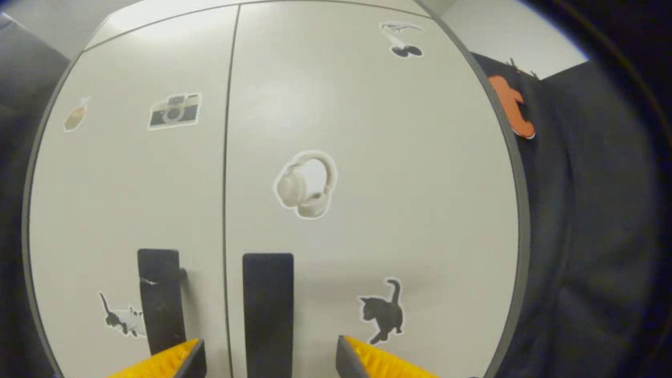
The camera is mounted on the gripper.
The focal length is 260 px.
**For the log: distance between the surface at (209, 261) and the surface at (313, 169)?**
about 104mm

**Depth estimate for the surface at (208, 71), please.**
about 191mm

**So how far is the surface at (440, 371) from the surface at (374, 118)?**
about 247mm

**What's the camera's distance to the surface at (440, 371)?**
about 161mm

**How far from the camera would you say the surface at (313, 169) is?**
about 181mm

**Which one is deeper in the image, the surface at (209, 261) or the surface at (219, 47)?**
the surface at (219, 47)

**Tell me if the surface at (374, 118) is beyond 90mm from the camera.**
yes

